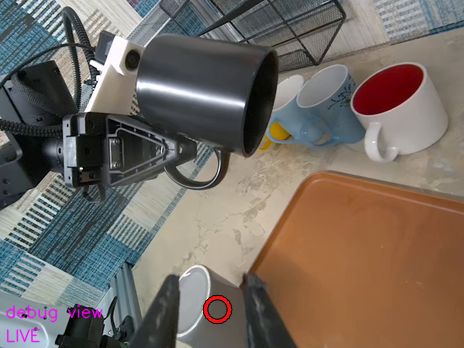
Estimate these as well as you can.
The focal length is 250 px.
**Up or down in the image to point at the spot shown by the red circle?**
down

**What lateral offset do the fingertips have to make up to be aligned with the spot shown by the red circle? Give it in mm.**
9 millimetres right

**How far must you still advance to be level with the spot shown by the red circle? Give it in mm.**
109 millimetres

